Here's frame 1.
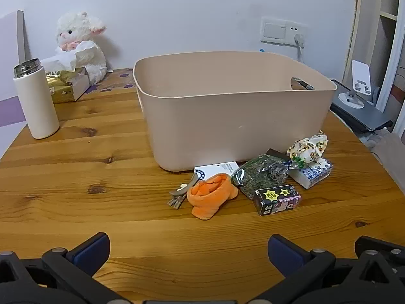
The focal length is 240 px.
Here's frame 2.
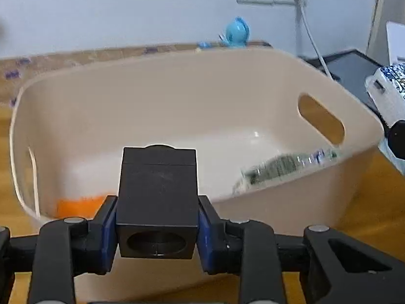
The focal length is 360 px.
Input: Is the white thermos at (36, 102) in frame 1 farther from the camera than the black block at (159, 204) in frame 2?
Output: Yes.
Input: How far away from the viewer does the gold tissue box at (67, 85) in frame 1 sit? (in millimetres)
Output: 509 millimetres.
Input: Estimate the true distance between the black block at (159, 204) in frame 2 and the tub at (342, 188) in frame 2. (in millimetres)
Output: 198 millimetres.
